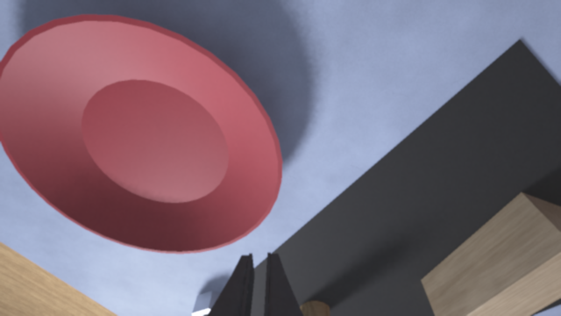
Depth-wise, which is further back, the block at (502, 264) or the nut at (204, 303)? Looks like the nut.
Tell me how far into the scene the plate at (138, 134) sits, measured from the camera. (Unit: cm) That's 20.4 cm.
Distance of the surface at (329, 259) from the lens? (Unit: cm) Maybe 28.1 cm.
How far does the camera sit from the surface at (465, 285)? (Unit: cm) I'd say 24.4 cm.
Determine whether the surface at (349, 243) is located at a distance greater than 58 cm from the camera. No.
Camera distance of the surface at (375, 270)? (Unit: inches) Estimated at 11.3 in.
